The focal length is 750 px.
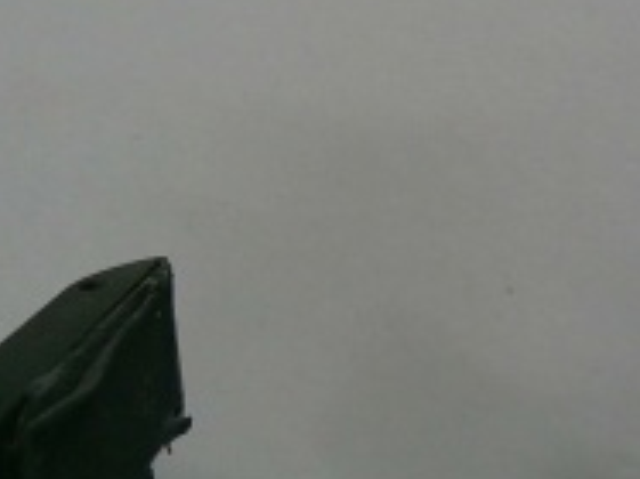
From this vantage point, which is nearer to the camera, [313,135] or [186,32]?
[313,135]

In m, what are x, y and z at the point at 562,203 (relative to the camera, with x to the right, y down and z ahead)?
(0.053, -0.008, 0.156)

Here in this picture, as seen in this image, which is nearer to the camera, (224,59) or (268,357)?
(268,357)

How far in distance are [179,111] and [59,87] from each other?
31mm

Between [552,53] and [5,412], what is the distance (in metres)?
0.15

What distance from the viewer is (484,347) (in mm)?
141

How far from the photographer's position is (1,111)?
0.610 ft

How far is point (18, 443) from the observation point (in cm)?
6.6

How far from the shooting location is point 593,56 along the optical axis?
17.8 centimetres

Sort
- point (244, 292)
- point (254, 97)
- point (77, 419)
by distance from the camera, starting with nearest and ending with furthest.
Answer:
point (77, 419)
point (244, 292)
point (254, 97)

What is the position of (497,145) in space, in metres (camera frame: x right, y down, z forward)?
(0.041, -0.021, 0.167)

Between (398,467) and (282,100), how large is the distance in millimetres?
91

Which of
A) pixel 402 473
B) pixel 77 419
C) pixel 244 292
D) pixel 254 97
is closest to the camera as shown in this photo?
pixel 77 419

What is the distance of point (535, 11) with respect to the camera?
0.19m

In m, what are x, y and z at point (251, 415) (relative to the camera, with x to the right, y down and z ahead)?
(-0.012, 0.033, 0.139)

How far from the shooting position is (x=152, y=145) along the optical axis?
176 millimetres

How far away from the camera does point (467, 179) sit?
162 millimetres

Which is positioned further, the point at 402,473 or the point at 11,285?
the point at 11,285

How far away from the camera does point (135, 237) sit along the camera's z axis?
0.534ft

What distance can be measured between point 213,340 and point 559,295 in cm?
6.9

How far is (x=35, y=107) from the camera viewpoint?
185 mm

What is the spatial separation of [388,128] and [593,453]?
0.277 feet

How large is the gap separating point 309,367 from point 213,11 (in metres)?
0.10
